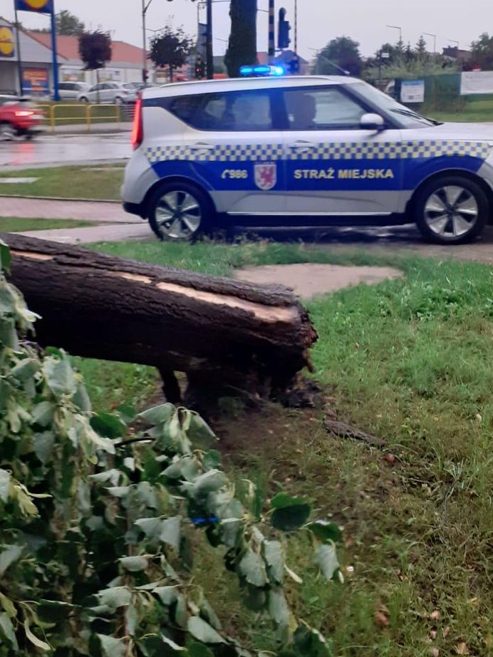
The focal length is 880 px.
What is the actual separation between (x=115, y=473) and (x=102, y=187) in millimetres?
11983

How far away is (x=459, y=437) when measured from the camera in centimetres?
353

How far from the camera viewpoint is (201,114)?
8.52 metres

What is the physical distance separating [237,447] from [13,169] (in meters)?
14.1

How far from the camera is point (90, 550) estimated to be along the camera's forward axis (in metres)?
1.94

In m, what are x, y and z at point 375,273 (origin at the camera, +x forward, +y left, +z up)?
(6.74, -0.98, 0.42)

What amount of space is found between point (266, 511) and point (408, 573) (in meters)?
0.79

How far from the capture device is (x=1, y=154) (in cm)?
2088

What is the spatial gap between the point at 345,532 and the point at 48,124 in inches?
1211

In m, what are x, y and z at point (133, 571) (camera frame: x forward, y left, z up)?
(1.67, 0.21, -0.46)

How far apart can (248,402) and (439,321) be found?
183 centimetres

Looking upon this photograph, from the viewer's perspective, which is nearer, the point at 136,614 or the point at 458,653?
the point at 136,614

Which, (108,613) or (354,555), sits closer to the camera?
(108,613)

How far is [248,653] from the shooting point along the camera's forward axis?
5.92 feet

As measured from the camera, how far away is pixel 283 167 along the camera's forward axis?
8347 mm

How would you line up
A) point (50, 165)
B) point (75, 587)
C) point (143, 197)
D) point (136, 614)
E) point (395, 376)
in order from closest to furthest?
point (136, 614)
point (75, 587)
point (395, 376)
point (143, 197)
point (50, 165)

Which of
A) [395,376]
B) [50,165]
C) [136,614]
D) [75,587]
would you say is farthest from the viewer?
[50,165]

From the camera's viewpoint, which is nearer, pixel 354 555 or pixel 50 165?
pixel 354 555

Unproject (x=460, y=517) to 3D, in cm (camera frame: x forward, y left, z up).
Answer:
(303, -72, -64)

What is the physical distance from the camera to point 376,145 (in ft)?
26.8

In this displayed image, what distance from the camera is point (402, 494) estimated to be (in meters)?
3.20

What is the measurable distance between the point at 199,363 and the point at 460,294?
2.55m

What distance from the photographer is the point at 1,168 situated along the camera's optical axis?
16655 millimetres
